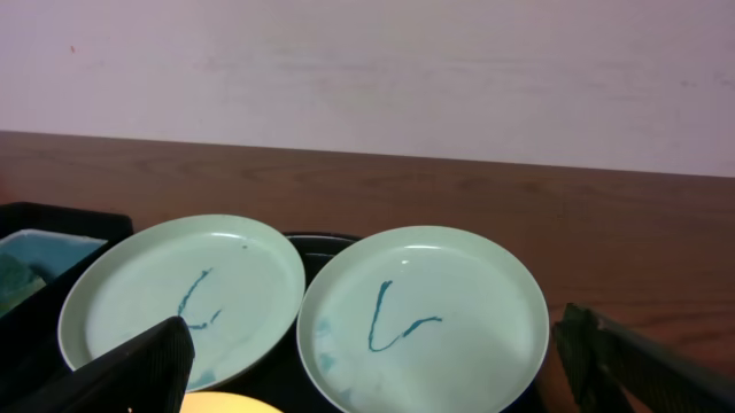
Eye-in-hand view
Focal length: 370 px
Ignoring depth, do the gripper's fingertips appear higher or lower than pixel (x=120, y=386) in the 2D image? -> Higher.
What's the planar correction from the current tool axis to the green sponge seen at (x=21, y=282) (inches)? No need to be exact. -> Left by 12 inches, down by 5 inches.
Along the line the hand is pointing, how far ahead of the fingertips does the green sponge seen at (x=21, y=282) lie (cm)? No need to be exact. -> ~20 centimeters.
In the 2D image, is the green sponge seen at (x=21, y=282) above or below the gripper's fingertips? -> Above.
